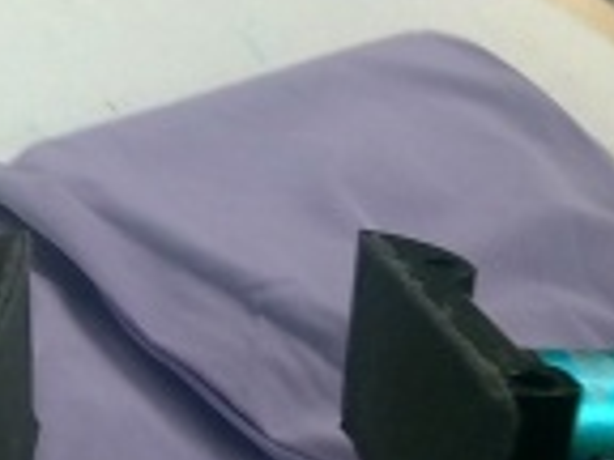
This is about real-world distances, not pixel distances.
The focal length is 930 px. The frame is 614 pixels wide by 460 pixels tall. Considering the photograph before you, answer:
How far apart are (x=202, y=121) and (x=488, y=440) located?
186 mm

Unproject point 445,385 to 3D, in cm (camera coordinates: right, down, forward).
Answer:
(1.2, 1.4, 8.8)

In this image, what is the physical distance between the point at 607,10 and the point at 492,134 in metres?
0.255

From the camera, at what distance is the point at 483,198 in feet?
0.903

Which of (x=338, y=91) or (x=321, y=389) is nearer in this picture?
(x=321, y=389)

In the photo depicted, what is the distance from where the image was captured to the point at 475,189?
0.276 m

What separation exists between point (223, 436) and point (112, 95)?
12.4 cm

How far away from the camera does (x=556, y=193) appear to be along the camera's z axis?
0.285m

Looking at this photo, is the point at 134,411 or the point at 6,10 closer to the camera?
the point at 134,411

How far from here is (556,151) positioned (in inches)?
12.08

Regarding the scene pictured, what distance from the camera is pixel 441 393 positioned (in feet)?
0.294

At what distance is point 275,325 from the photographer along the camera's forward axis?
0.204 meters

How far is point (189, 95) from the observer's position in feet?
0.930

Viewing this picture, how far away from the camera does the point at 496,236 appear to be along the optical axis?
26.3 centimetres

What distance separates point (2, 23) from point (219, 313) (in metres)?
0.131

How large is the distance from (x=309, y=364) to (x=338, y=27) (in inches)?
7.52

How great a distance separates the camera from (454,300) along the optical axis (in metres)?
0.097

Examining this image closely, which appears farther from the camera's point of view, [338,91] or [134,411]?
[338,91]

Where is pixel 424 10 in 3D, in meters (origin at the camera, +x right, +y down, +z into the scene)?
(0.045, -0.089, 0.403)

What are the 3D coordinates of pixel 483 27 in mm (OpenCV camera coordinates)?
(69, -82, 411)

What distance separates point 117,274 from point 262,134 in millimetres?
83
